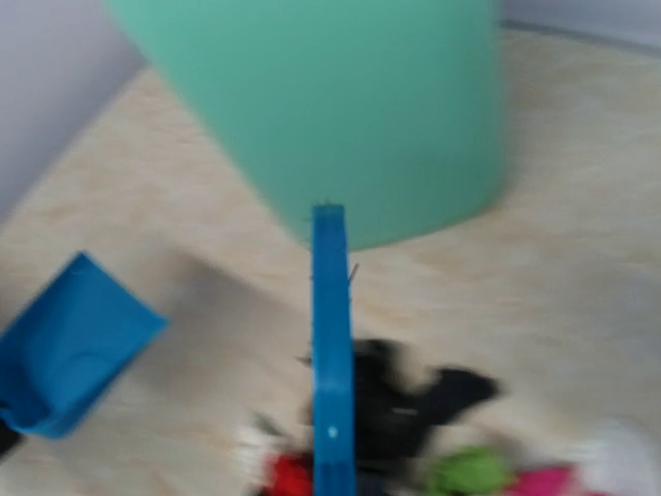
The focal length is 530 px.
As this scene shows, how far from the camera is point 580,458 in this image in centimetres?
26.9

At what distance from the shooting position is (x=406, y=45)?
0.24 metres

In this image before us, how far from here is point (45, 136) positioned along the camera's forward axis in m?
0.65

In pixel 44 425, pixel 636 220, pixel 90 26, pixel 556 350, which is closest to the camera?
pixel 44 425

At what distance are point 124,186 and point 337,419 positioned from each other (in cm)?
51.8

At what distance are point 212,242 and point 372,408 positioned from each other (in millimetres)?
222

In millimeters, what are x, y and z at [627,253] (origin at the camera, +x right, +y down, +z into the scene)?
(203, 4, 326)

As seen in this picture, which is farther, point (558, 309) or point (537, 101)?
point (537, 101)

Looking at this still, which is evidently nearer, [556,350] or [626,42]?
[556,350]

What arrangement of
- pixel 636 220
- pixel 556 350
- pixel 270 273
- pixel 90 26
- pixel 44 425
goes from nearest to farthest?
pixel 44 425 < pixel 556 350 < pixel 636 220 < pixel 270 273 < pixel 90 26

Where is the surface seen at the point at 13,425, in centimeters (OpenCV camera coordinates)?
(-18.9, 10.7, 28.3)

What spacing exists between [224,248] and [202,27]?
0.25 metres

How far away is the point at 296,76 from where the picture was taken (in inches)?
9.87

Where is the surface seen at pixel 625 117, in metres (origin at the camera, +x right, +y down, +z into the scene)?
(0.244, -0.106, 0.387)

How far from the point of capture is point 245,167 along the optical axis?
0.32 meters

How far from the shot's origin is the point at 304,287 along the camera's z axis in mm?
401

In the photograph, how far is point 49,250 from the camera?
54.5 cm

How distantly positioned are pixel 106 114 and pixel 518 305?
0.58 meters

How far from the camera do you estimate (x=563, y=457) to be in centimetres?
27.3

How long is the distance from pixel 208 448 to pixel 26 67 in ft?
1.76

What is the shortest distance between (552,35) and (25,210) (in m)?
0.64

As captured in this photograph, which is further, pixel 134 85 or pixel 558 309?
pixel 134 85

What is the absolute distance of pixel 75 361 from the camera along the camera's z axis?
1.059ft
